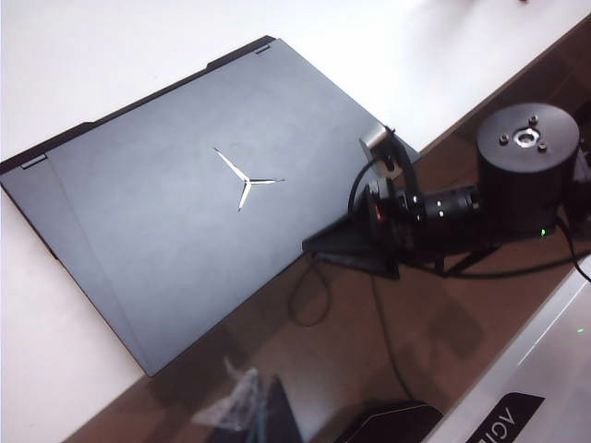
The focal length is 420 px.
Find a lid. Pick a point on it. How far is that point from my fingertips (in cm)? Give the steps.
Where the fingertips would meet: pixel (262, 390), depth ~ 9.5 cm
Lid: pixel (186, 212), depth ~ 40.8 cm
Forward = object depth - fingertip depth = 40.8 - 9.5 = 31.3 cm
Right of the fingertips ~ -10.5 cm
Down from the fingertips ~ -4.8 cm
Distance = sqrt(forward**2 + right**2 + down**2) = sqrt(31.3**2 + (-10.5)**2 + (-4.8)**2) = 33.4 cm
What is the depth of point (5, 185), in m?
0.39
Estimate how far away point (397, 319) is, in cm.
120.7
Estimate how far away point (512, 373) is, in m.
0.39
